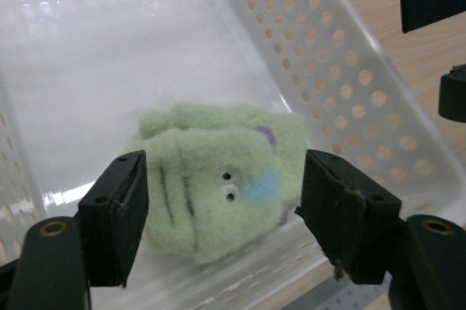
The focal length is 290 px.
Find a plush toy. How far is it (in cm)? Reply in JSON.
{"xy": [225, 152], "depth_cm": 14.8}
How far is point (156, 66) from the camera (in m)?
0.223
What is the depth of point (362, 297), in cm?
20.1
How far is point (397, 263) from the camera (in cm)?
6.6
